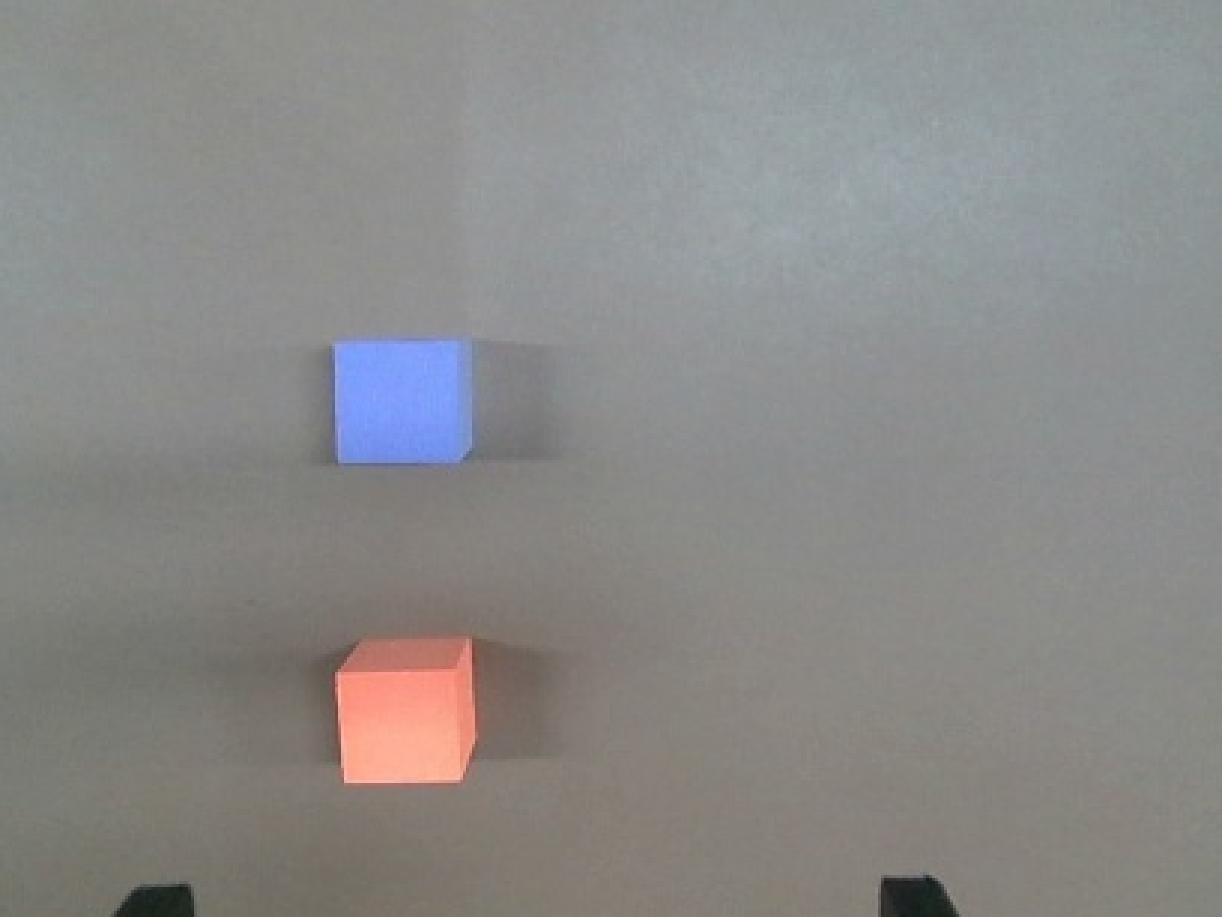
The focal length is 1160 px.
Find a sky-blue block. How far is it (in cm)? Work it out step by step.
Location: (407, 413)
Endpoints: (336, 401), (470, 401)
Size in pixels = 470 - 336 = 134 px
Physical size ~ 6.6 cm
Distance = focal length * physical size / size in pixels = 1160 * 6.6 / 134 = 57.1 cm
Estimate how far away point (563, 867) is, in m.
0.671
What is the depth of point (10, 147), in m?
0.609
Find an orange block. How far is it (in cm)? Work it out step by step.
Location: (407, 691)
Endpoints: (404, 640), (404, 781)
Size in pixels = 781 - 640 = 141 px
Physical size ~ 7.5 cm
Distance = focal length * physical size / size in pixels = 1160 * 7.5 / 141 = 61.7 cm
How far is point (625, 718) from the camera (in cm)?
65.5
